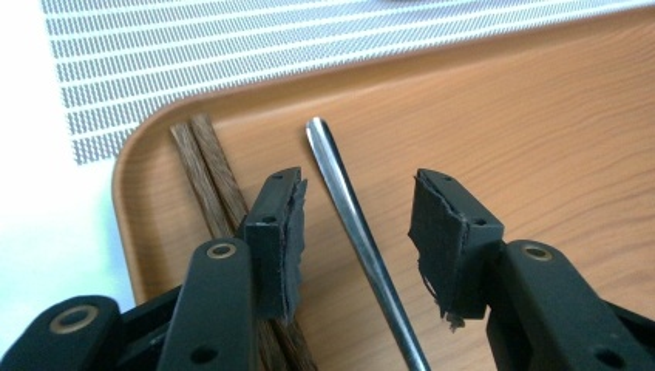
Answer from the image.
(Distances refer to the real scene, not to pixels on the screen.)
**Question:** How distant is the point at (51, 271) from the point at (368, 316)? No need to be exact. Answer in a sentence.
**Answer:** The point at (368, 316) and the point at (51, 271) are 10 centimeters apart.

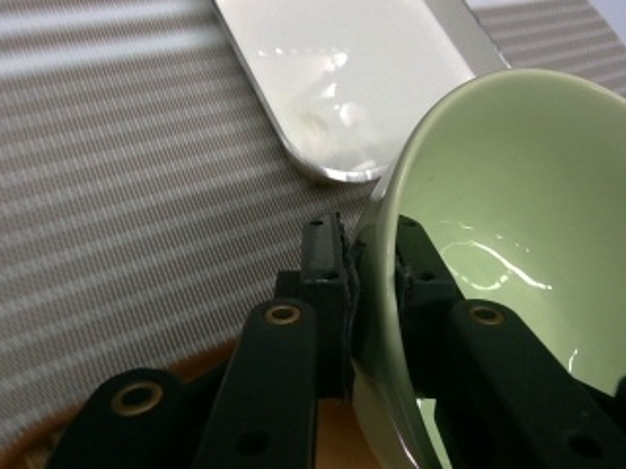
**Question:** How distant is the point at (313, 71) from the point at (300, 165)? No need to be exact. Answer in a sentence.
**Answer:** The point at (300, 165) and the point at (313, 71) are 7 centimeters apart.

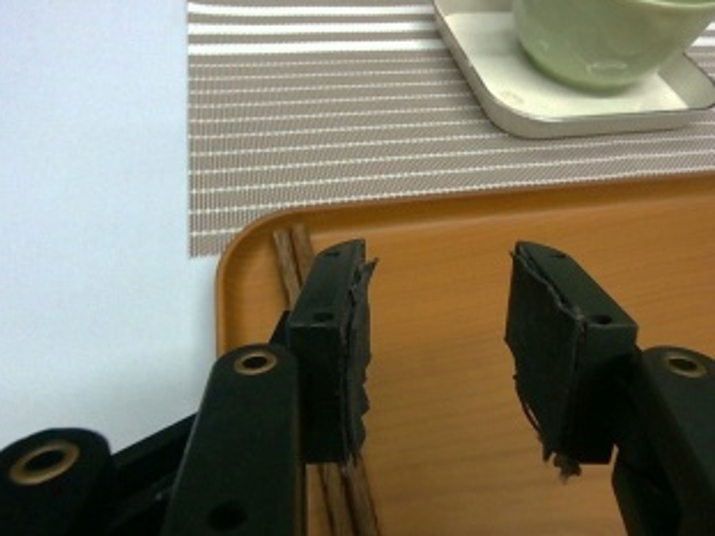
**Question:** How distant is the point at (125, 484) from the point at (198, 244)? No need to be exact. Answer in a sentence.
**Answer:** The point at (198, 244) and the point at (125, 484) are 15 centimeters apart.

